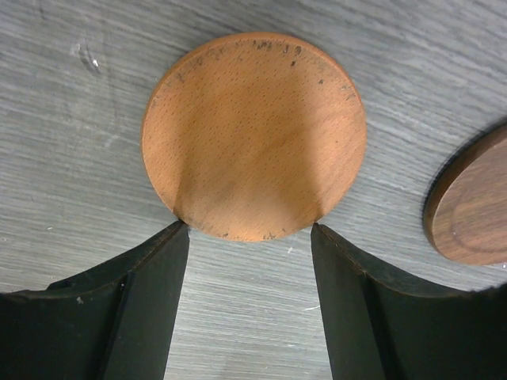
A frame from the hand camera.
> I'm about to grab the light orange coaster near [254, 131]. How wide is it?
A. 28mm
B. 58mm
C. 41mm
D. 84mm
D
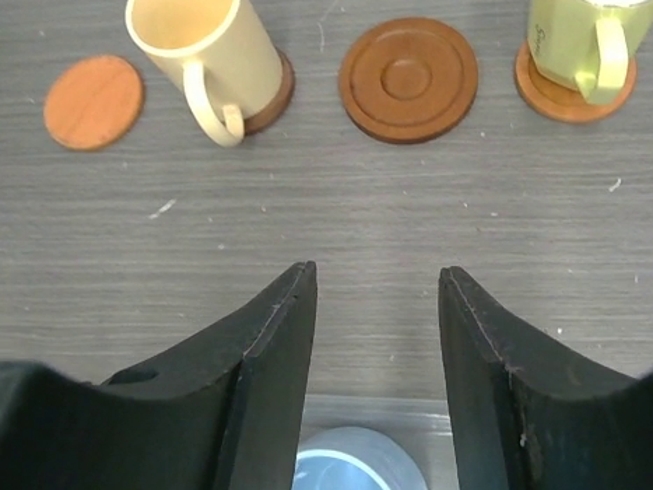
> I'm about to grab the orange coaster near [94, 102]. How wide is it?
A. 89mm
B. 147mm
A
